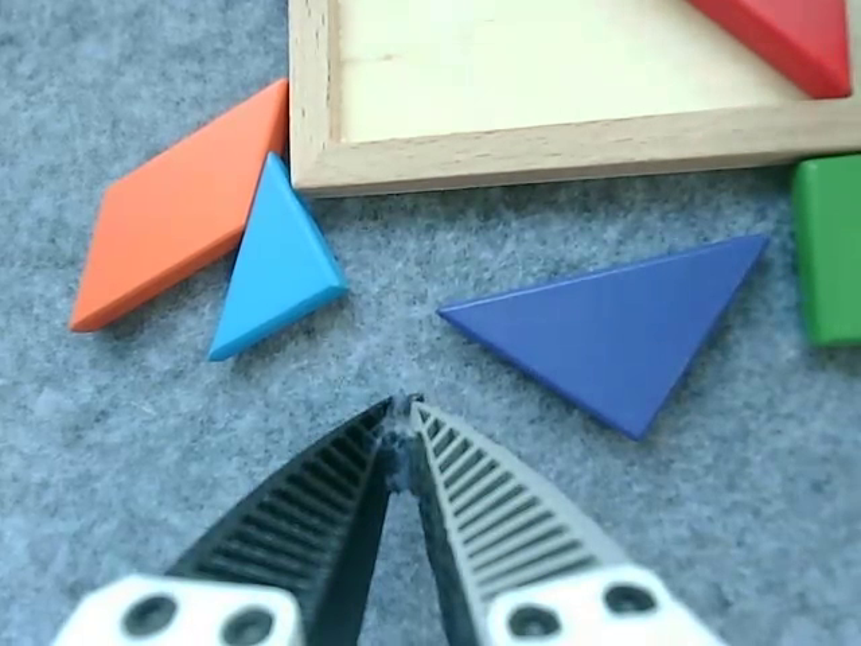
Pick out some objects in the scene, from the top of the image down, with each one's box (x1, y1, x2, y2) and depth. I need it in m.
1. red triangle block: [689, 0, 852, 98]; 0.115 m
2. wooden tray: [289, 0, 861, 196]; 0.136 m
3. orange parallelogram block: [70, 79, 288, 332]; 0.136 m
4. light blue triangle block: [209, 153, 347, 361]; 0.132 m
5. green block: [794, 155, 861, 345]; 0.114 m
6. dark blue triangle block: [439, 236, 768, 440]; 0.119 m

